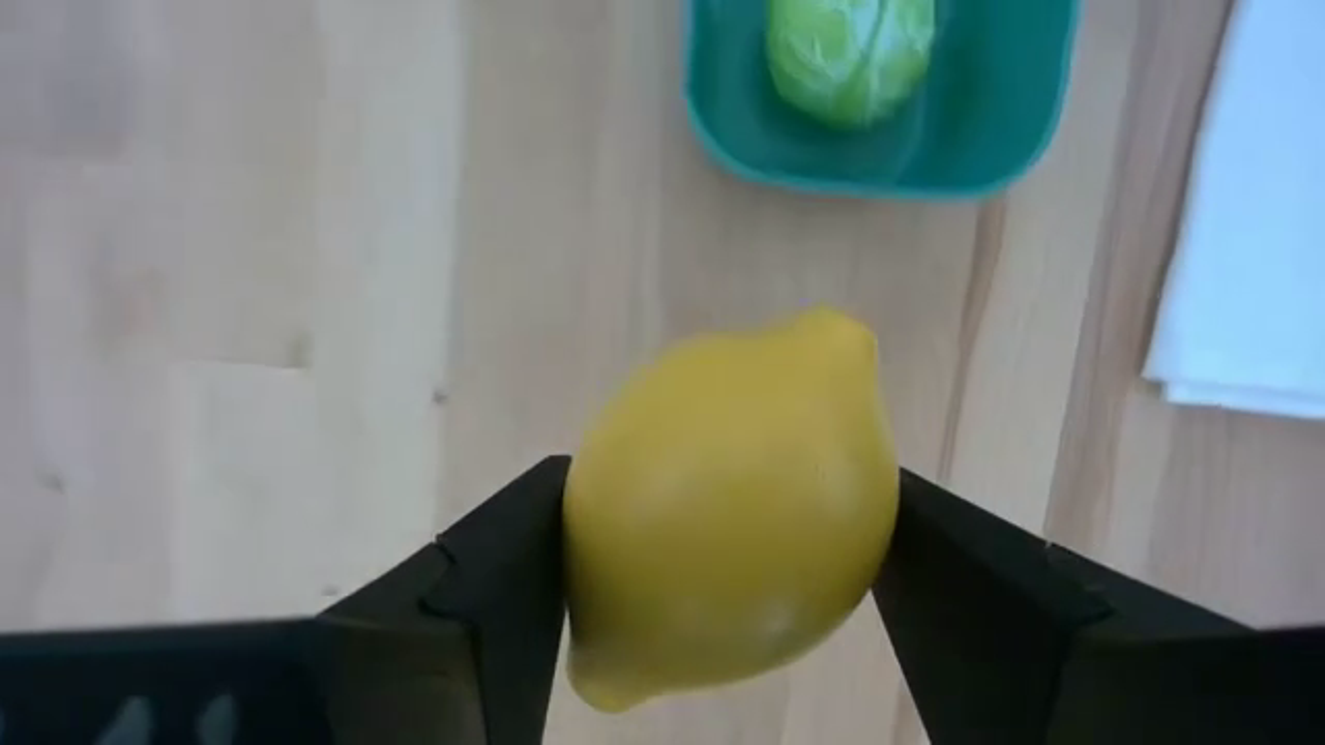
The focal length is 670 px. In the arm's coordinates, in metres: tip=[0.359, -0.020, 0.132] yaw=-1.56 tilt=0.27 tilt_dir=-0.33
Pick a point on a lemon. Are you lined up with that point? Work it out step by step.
Lemon: at (733, 477)
Spot straight below the gripper: (730, 496)
Error right in the image ≈ -0.006 m
Error up in the image ≈ 0.011 m
Image right, in the arm's axes = (cos(yaw), sin(yaw)) = (cos(-1.56), sin(-1.56)) = (0.011, -1.000)
Image up, in the arm's axes = (-sin(yaw), cos(yaw)) = (1.000, 0.011)
Move = error right × image right + error up × image up = -0.006 × (0.011, -1.000) + 0.011 × (1.000, 0.011) = (0.011, 0.006) m
Target = tip + move = (0.359, -0.020) + (0.011, 0.006) = (0.370, -0.014) m
Distance to move = √(0.011² + 0.006²) = 0.013 m
Lined up (within 0.02 m)? 0.013 < 0.02, so yes
